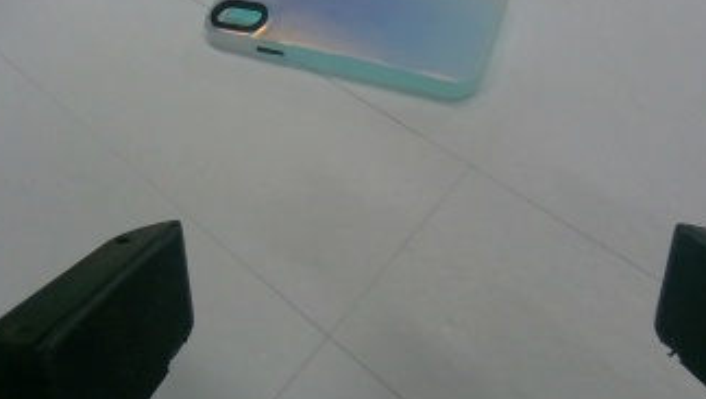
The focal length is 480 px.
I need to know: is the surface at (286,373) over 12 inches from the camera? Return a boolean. false
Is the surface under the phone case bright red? No, the surface is a pale whitish grey, not bright red.
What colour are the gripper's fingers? The gripper's fingers are black.
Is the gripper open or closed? The gripper is open, with its two fingers spread well apart.
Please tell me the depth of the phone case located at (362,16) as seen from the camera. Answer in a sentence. From where the picture was taken, the phone case located at (362,16) is about 9.3 inches away.
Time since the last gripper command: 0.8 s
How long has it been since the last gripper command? 0.8 s
